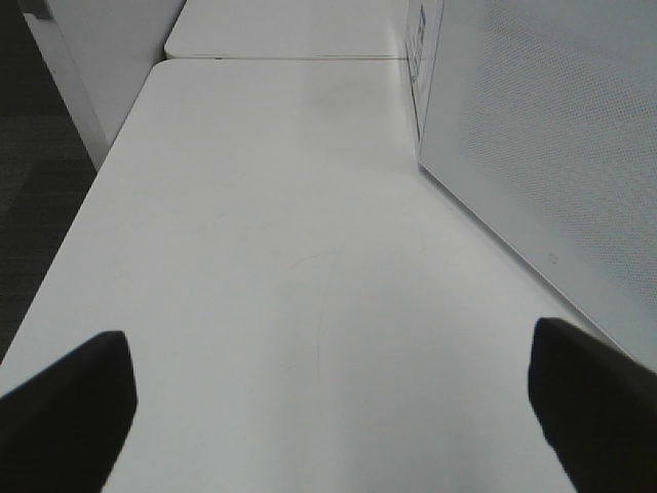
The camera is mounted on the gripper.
Out of the spot at pixel [413, 408] and the spot at pixel [439, 218], the one further from the camera is the spot at pixel [439, 218].
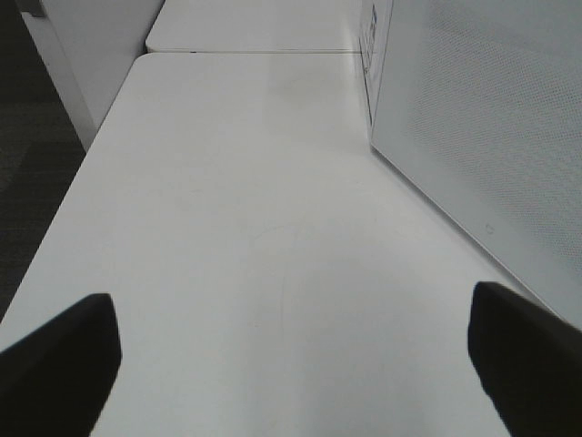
Out of the spot at pixel [468, 373] and the spot at pixel [20, 190], the one further from the camera is the spot at pixel [20, 190].
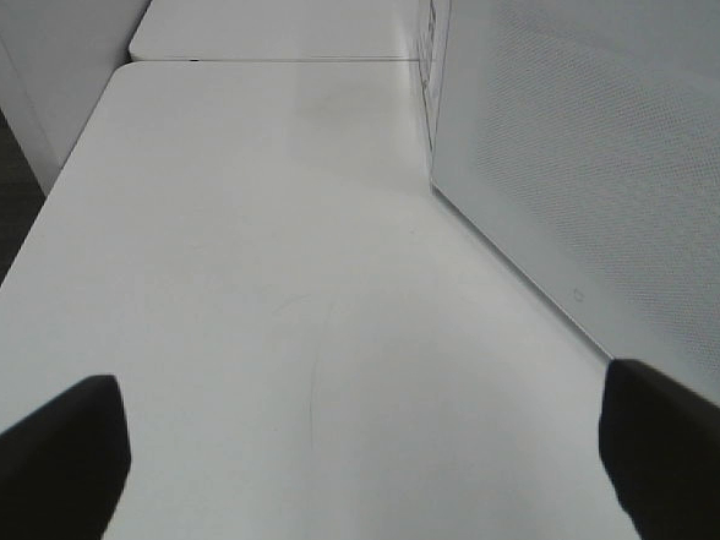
Out of the spot at pixel [214, 418] and the spot at pixel [478, 218], the one further from the camera is the spot at pixel [478, 218].
